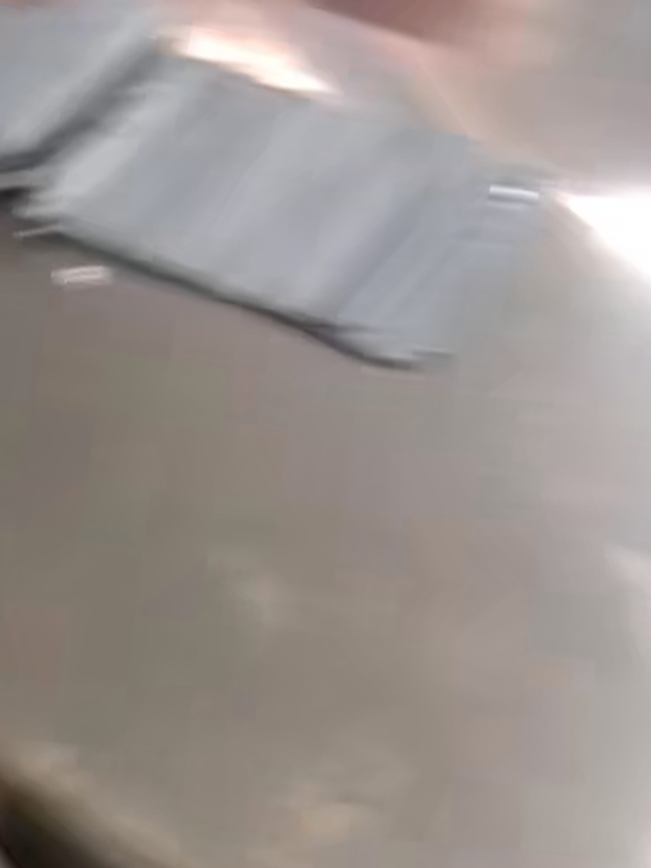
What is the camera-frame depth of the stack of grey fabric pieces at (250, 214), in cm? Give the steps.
Edge pixels: (106, 123), (494, 281)
Real size across the line of sight ≈ 36.9 cm
Apparent size = √((494 − 106)² + (281 − 123)²) = 419 px
Focal length ≈ 1230 px
Depth = focal length × real size ÷ apparent size = 1230 × 36.9 ÷ 419 = 108.3 cm
